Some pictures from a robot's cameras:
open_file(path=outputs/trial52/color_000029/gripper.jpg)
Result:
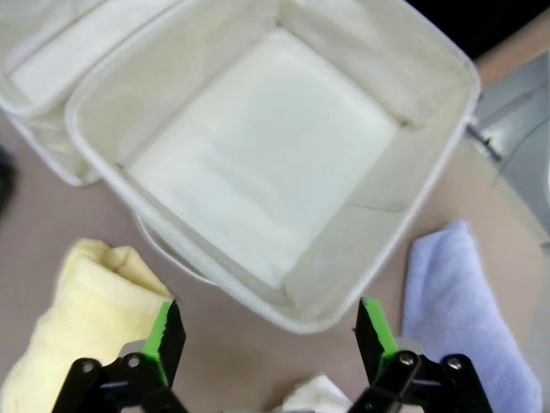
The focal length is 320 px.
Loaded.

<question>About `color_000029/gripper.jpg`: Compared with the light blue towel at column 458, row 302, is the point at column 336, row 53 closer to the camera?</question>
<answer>No.</answer>
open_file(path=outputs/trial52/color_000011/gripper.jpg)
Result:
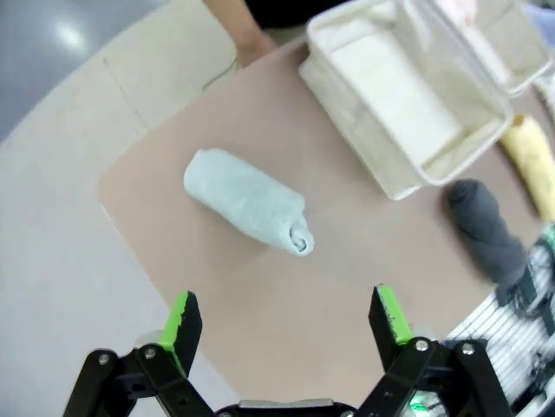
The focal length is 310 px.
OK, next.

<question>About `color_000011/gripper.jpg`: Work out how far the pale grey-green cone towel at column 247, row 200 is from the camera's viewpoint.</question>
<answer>Around 14.0 inches.</answer>
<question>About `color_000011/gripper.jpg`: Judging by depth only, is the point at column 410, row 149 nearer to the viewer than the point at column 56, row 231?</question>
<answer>Yes.</answer>
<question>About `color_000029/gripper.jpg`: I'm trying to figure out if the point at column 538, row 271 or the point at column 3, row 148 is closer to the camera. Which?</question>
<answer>The point at column 3, row 148.</answer>
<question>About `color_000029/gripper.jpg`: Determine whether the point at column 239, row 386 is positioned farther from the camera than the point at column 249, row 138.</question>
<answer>No.</answer>
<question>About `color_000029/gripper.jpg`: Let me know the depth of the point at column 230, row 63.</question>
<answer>Its depth is about 13.0 inches.</answer>
